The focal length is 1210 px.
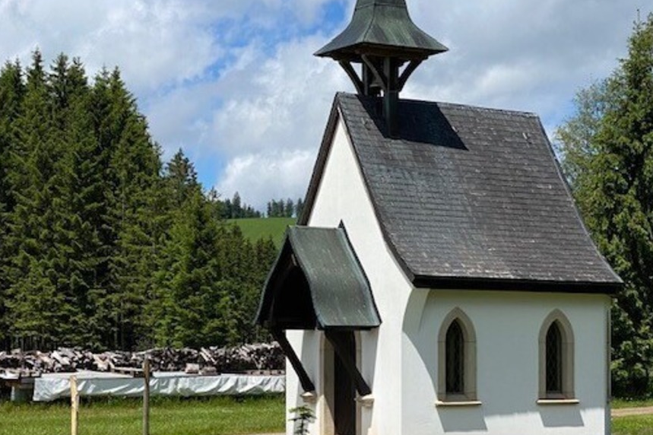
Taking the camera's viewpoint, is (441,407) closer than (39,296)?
Yes

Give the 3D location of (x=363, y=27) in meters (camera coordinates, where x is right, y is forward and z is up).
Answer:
(0.74, 24.16, 3.78)

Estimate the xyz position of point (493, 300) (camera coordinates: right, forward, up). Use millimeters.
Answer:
(3139, 22715, -1548)

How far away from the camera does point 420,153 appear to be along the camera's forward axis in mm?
23978

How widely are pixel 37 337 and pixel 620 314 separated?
102 ft

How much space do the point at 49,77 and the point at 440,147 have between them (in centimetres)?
5082

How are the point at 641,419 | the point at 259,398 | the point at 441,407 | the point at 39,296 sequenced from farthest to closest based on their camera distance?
the point at 39,296 → the point at 259,398 → the point at 641,419 → the point at 441,407

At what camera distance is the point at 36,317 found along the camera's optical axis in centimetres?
5489

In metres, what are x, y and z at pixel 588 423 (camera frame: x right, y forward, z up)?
(5.11, 23.57, -4.02)

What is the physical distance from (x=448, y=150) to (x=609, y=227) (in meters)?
13.4

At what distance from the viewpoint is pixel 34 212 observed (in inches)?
2282

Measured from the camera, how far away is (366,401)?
2232cm

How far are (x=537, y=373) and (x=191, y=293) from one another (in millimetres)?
33322

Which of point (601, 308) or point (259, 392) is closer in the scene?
point (601, 308)

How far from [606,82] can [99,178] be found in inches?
998

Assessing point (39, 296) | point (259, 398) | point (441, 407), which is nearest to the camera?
point (441, 407)

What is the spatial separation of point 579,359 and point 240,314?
4213 centimetres

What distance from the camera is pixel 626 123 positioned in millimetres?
36047

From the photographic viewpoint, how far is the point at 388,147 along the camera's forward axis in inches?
932

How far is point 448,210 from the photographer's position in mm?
23348

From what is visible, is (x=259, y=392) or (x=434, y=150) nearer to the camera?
(x=434, y=150)

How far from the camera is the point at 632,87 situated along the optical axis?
119 ft

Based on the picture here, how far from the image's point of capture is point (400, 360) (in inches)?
856
